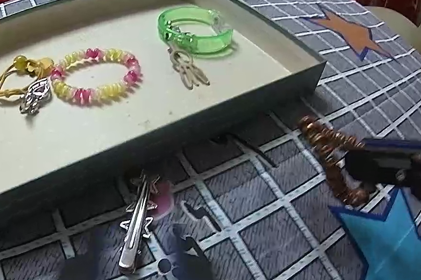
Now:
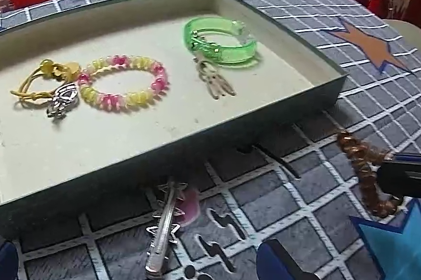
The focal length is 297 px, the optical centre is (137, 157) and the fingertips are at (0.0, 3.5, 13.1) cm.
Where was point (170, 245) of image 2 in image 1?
[143, 240]
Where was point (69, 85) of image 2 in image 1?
[42, 80]
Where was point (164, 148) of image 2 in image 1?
[136, 141]
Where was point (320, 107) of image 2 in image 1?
[298, 95]
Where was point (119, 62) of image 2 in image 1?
[92, 55]
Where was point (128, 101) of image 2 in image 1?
[101, 94]
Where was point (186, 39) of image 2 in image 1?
[160, 29]
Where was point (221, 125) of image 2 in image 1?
[194, 116]
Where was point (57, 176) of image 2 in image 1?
[29, 173]
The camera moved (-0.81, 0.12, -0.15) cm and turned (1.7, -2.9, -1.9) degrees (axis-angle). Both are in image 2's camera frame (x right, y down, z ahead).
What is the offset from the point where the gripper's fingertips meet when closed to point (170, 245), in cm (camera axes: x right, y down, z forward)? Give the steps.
In image 1: (143, 240)
Lens distortion: too large to triangulate
Depth by eye ≈ 15.6 cm
Right of the camera ≈ 1.8 cm
Down from the camera ≈ 4.8 cm
Offset = (right, down, depth) − fingertips = (1.8, 4.8, 15.6) − (0.0, 3.5, 13.1) = (1.8, 1.3, 2.5) cm
Between the fingers? no
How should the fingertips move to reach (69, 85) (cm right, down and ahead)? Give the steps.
In image 1: (42, 80)
Lens distortion: small
With the camera's turn undone = (42, 80) rotated by (-1.7, 2.9, 1.9) degrees = (61, 88)
Shift in x = 61 − 69 = -8 px, too small to triangulate
Depth by eye ≈ 23.1 cm
Right of the camera ≈ -5.5 cm
Down from the camera ≈ -5.9 cm
Offset = (right, down, depth) − fingertips = (-5.5, -5.9, 23.1) − (0.0, 3.5, 13.1) = (-5.5, -9.4, 10.0) cm
Between the fingers? no
